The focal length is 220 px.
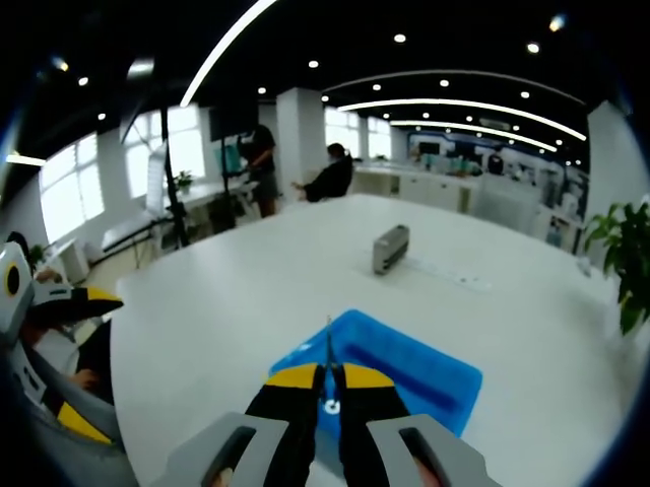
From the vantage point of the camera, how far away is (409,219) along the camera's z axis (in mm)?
714

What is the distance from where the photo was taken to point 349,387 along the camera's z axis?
0.255ft

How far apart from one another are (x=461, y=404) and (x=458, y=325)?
0.146 metres

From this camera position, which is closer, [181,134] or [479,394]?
[479,394]

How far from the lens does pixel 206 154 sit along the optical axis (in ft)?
10.726

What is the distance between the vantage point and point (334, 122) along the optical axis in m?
4.439

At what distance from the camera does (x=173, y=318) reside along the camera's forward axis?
299mm

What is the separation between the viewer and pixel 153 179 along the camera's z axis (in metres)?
0.556

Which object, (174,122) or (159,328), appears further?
(174,122)

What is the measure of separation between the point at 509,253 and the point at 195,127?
4.538 metres

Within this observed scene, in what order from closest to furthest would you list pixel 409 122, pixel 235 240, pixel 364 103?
1. pixel 235 240
2. pixel 364 103
3. pixel 409 122

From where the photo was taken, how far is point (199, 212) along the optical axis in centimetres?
242.0

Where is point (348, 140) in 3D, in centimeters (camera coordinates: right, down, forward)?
(53.6, -302.5, 490.2)

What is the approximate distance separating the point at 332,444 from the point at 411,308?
23.2 centimetres

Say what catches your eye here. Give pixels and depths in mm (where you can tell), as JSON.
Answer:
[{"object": "blue container", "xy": [416, 377], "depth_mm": 197}, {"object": "metal tweezers", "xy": [329, 351]}]

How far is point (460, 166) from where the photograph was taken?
3707mm

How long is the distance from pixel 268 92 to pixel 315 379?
4.599m

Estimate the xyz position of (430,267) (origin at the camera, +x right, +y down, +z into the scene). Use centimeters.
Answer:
(21.8, 1.8, 42.5)
